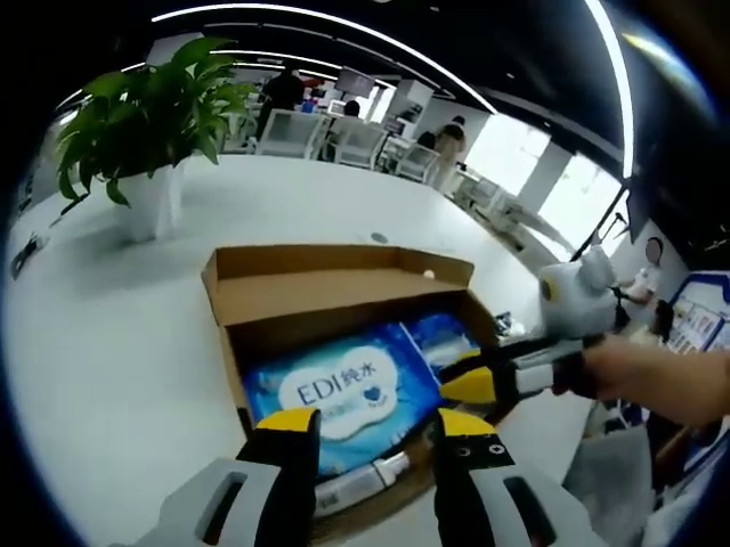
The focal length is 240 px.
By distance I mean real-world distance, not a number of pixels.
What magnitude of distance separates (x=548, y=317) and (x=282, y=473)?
23.3 centimetres

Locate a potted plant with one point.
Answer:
[144, 125]

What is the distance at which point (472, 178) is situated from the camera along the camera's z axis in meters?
3.99

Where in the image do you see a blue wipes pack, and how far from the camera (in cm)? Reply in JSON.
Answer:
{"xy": [342, 393], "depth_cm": 19.4}

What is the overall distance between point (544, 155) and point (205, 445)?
18.032 feet

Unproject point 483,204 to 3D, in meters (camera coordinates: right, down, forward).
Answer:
(2.054, -1.843, 4.094)

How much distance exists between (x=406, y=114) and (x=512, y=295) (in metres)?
3.48

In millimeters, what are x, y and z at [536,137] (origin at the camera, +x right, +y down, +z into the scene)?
(3224, -3283, 3227)

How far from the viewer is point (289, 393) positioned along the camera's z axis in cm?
18.3

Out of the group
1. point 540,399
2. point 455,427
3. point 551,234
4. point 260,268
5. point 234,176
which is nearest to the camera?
point 455,427

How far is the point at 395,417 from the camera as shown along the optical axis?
195 mm

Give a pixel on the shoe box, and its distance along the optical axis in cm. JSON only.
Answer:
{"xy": [342, 299], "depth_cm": 22.4}

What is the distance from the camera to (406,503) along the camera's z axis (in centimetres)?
17.1

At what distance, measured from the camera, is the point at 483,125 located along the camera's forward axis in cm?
402.4

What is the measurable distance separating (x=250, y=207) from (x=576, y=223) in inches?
192.31

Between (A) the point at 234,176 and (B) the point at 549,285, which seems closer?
(B) the point at 549,285

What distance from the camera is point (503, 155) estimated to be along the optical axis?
3.93m

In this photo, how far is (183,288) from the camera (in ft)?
0.79

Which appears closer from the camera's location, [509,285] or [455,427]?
[455,427]

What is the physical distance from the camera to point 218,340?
223 mm
